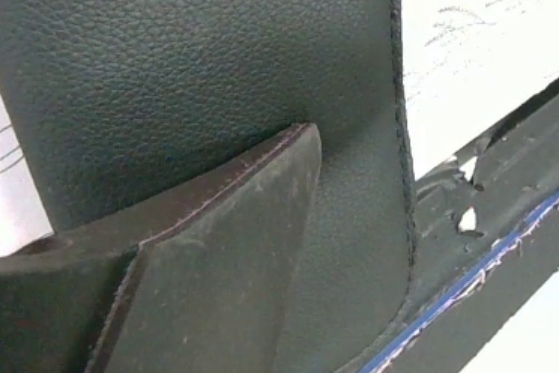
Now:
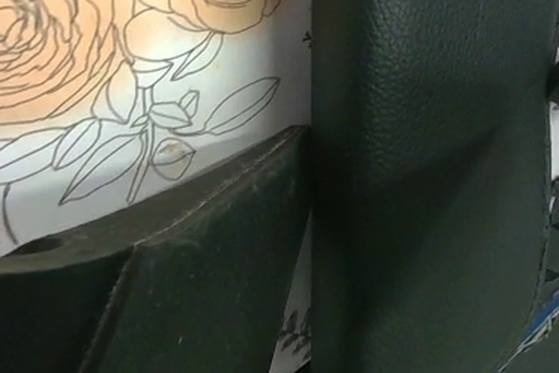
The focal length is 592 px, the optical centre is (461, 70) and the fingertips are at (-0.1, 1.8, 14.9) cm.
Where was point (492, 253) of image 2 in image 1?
[336, 257]
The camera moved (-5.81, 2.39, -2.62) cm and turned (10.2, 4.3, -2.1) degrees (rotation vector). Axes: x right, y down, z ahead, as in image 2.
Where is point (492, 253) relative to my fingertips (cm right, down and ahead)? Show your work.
Match in image 1: (336, 257)
Lens distortion: small
Corrected for the turn = (336, 257) rotated by (-10.2, -4.3, 2.1) degrees = (267, 380)
Disparity in x = 267 - 492 = -225 px
Pixels from centre = 267 - 461 = -194 px
Depth = (focal length * move right - pixels from centre * move ahead) / disparity = (592 * (-5.81) - (-194) * (-2.62)) / (-225) = (-3439.52 - 508.28) / (-225) = -3947.8 / (-225) = 17.5 cm
Right of the camera = (x - centre x) * depth / focal length = (492 - 461) * 17.5 / 592 = 0.9 cm
Down from the camera = (y - centre y) * depth / focal length = (253 - 70) * 17.5 / 592 = 5.4 cm
From the fingertips = (right, down, depth) - fingertips = (0.9, 5.4, 17.5) - (-0.1, 1.8, 14.9) = (1.0, 3.6, 2.6) cm
Between the fingers? no
